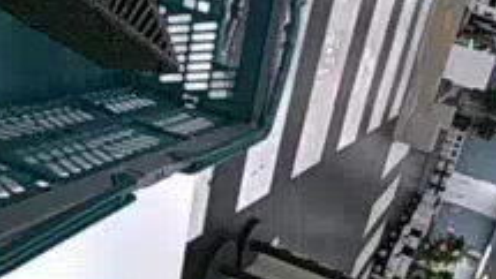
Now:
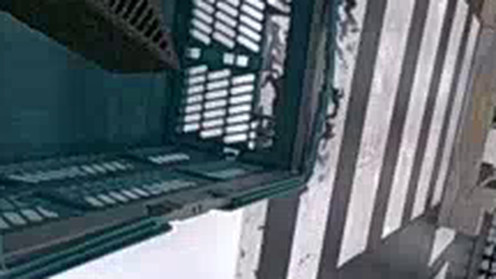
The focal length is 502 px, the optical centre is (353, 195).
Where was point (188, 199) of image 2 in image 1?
[150, 165]
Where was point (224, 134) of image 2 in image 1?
[184, 81]
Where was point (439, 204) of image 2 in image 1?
[396, 117]
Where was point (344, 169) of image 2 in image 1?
[303, 78]
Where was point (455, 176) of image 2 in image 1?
[415, 90]
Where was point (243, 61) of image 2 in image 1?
[204, 6]
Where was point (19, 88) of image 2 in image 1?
out of view
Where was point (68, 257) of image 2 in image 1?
[40, 241]
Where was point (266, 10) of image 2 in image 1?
out of view
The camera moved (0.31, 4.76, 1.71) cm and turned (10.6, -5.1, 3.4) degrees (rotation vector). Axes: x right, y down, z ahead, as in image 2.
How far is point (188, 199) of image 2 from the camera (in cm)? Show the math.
Same point in image 1: (150, 165)
Lens distortion: small
Corrected for the turn = (150, 165) rotated by (-10.6, 5.1, -3.4) degrees = (200, 268)
Parallax in y = 268 − 199 = 69 px
Pixels from centre = 268 − 195 = 73 px
Depth = (focal length × move down − pixels from centre × move ahead) ÷ parallax = (502 × 4.76 − 73 × 1.71) ÷ 69 = (2389.52 − 124.83) ÷ 69 = 2264.69 ÷ 69 = 32.8 cm
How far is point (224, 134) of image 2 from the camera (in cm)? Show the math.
Same point in image 1: (184, 81)
Lens distortion: small
Corrected for the turn = (184, 81) rotated by (-10.6, 5.1, -3.4) degrees = (232, 186)
Parallax in y = 186 − 134 = 52 px
Pixels from centre = 186 − 195 = -9 px
Depth = (focal length × move down − pixels from centre × move ahead) ÷ parallax = (502 × 4.76 − (-9) × 1.71) ÷ 52 = (2389.52 − (-15.39)) ÷ 52 = 2404.91 ÷ 52 = 46.2 cm
